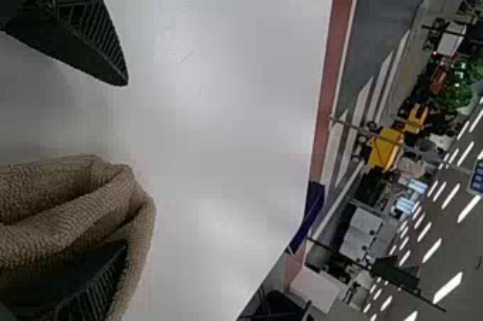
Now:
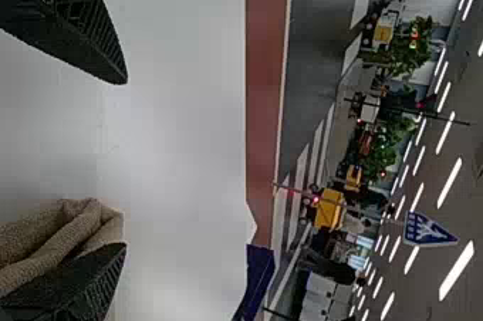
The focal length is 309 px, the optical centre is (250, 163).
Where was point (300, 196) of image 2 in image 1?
[356, 133]
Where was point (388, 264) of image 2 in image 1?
[440, 211]
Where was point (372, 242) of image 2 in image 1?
[426, 186]
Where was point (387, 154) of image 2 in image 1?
[461, 93]
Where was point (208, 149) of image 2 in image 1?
[284, 71]
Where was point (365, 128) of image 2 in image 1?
[440, 62]
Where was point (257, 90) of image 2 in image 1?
hidden
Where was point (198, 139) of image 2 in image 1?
[275, 57]
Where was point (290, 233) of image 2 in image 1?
[341, 170]
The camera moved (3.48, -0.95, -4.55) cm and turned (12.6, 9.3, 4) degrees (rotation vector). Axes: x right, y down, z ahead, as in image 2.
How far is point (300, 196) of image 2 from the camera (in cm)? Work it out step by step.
Match in image 1: (356, 133)
Lens distortion: small
Corrected for the turn = (356, 133) rotated by (-12.6, -9.3, -4) degrees = (302, 196)
Shift in x = 302 - 300 = 2 px, too small to triangulate
Estimated depth: about 530.4 cm
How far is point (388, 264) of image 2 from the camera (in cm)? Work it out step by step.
Match in image 1: (440, 211)
Lens distortion: small
Corrected for the turn = (440, 211) rotated by (-12.6, -9.3, -4) degrees = (389, 265)
Shift in x = 389 - 388 = 1 px, too small to triangulate
Estimated depth: about 727.8 cm
